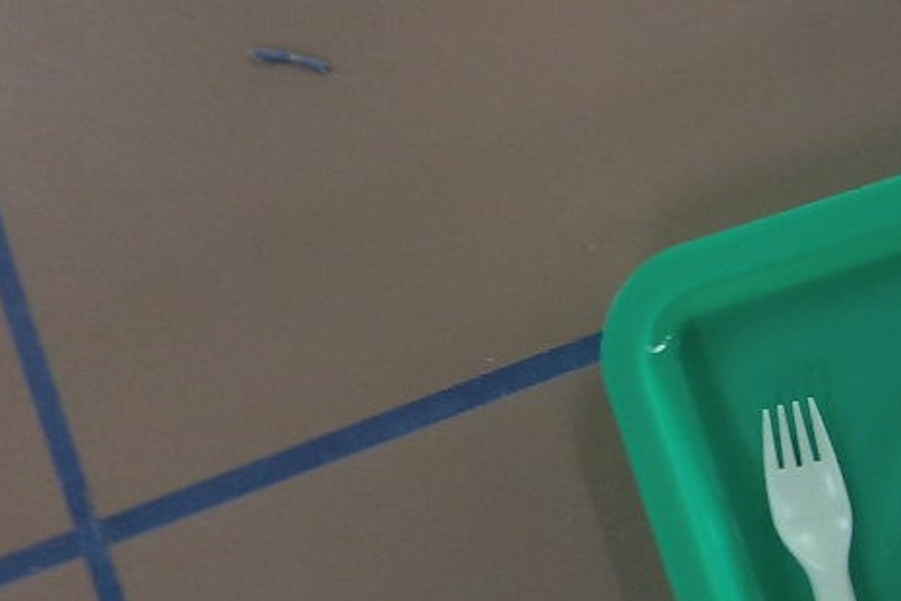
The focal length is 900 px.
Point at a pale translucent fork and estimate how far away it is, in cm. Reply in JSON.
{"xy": [810, 510], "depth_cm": 30.0}
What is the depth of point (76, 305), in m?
0.33
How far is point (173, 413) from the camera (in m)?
0.33
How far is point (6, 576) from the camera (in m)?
0.33
